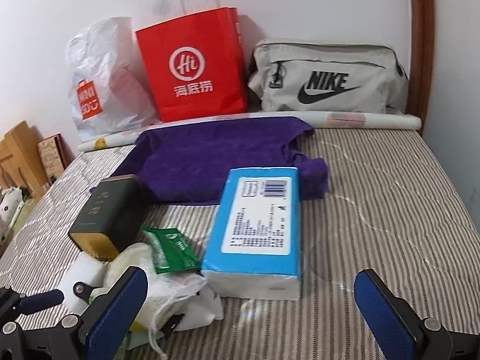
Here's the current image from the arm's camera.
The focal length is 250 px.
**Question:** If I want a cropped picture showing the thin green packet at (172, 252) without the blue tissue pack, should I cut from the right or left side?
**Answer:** Right.

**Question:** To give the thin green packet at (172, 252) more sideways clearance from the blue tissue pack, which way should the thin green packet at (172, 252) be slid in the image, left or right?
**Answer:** Left.

